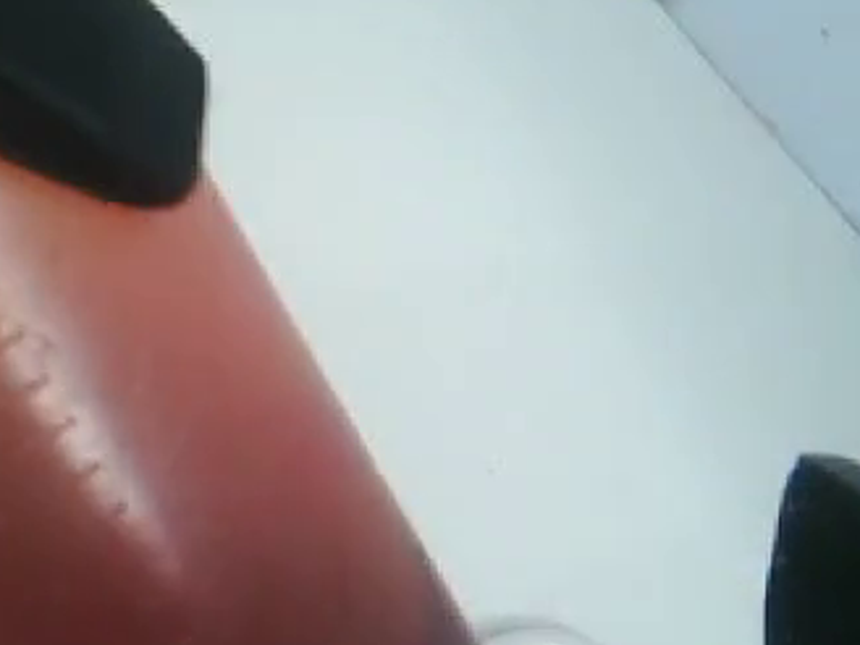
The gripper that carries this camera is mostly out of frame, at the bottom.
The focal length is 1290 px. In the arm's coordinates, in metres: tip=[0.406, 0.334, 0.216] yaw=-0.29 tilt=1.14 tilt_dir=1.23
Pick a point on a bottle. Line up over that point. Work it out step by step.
Bottle: pixel (145, 614)
Where the gripper would land: (289, 617)
Error right in the picture ≈ -0.013 m
Error up in the picture ≈ -0.005 m
Picture right, in the arm's axes = (cos(yaw), sin(yaw)) = (cos(-0.29), sin(-0.29)) = (0.958, -0.286)
Picture up, in the arm's axes = (-sin(yaw), cos(yaw)) = (0.286, 0.958)
Move = error right · picture right + error up · picture up = -0.013 · (0.958, -0.286) + (-0.005) · (0.286, 0.958) = (-0.014, -0.001) m
Target = tip + move = (0.406, 0.334) + (-0.014, -0.001) = (0.392, 0.333) m
Distance to move = √((-0.014)² + (-0.001)²) = 0.014 m
Already lined up (within 0.02 m)? 0.014 < 0.02, so yes
